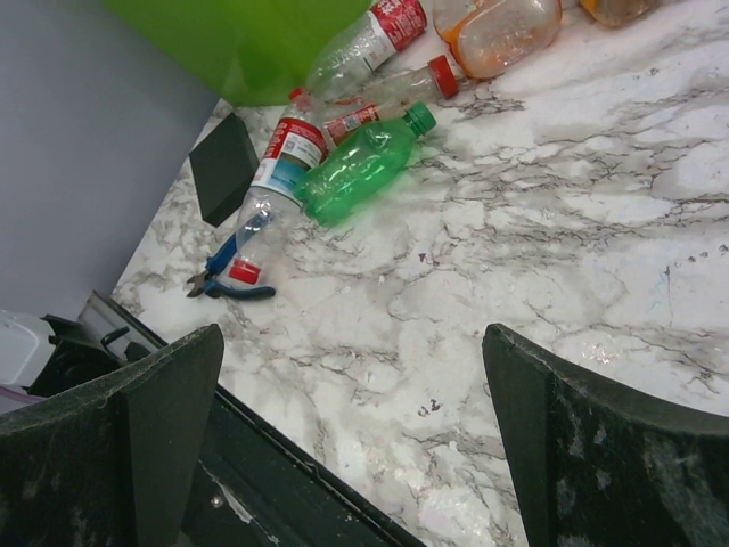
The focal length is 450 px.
After turning the picture upside down, would the orange bottle seen at <490, 34> end up nearer the bottom edge than the red label seen at <340, 128>? Answer: yes
If the arm on the image's right takes whichever of the two is further right, which does it take, the orange bottle seen at <490, 34> or the red label seen at <340, 128>? Answer: the orange bottle
When pixel columns are numbered from the right, which object has the smaller column index, the orange bottle seen at <490, 34> or the red label seen at <340, 128>? Answer: the orange bottle
In the camera's view, which direction should the gripper travel to reach the red cap seen at <441, 71>, left or right? Answer: right
